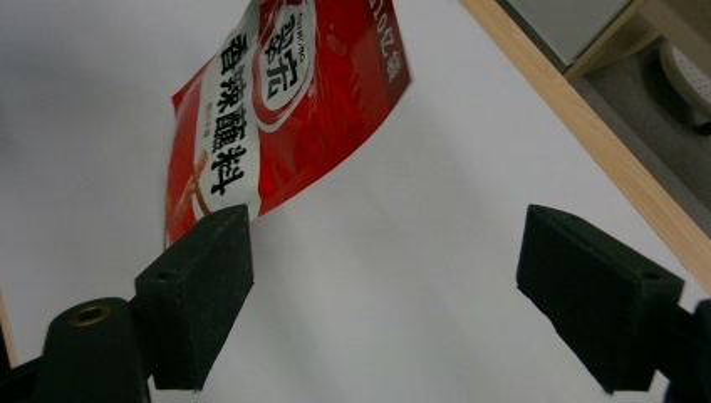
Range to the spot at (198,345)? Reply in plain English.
The scene depth at the spot at (198,345) is 67 millimeters.
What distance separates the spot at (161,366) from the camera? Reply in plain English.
Along the camera's viewing axis, the spot at (161,366) is 66 millimeters out.
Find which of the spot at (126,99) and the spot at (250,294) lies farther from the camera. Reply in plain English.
Checking the spot at (126,99) against the spot at (250,294), the farther from the camera turns out to be the spot at (126,99).
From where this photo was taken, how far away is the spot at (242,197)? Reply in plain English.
From the lens, the spot at (242,197) is about 179 millimeters away.
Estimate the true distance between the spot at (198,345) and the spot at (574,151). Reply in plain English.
The spot at (574,151) lies at a distance from the spot at (198,345) of about 412 millimeters.
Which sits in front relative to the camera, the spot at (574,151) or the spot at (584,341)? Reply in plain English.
Measured from the camera, the closer of the spot at (574,151) and the spot at (584,341) is the spot at (584,341).
